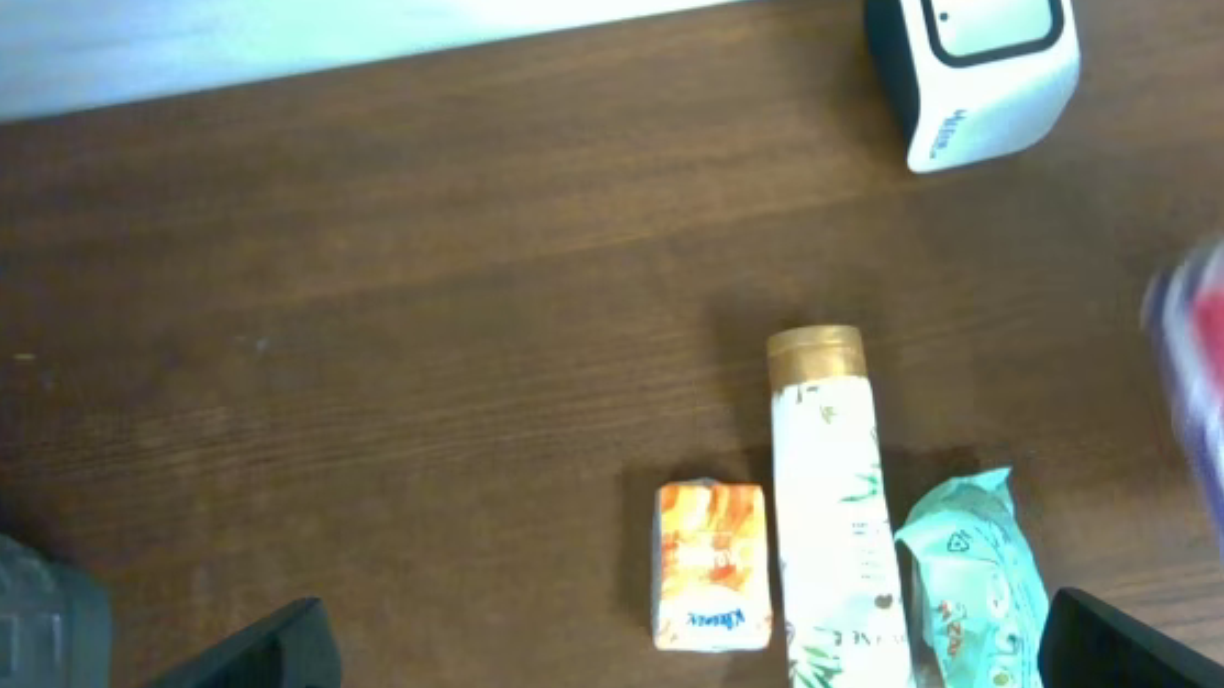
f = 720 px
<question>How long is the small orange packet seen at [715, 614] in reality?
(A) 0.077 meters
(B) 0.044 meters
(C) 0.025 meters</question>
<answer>A</answer>
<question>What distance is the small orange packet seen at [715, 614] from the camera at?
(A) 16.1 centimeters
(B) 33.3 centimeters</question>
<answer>B</answer>
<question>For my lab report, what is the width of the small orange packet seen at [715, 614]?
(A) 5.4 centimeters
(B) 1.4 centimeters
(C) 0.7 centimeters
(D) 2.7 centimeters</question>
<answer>A</answer>
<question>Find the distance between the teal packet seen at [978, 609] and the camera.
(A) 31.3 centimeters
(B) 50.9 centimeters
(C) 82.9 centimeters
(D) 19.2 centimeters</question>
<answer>A</answer>
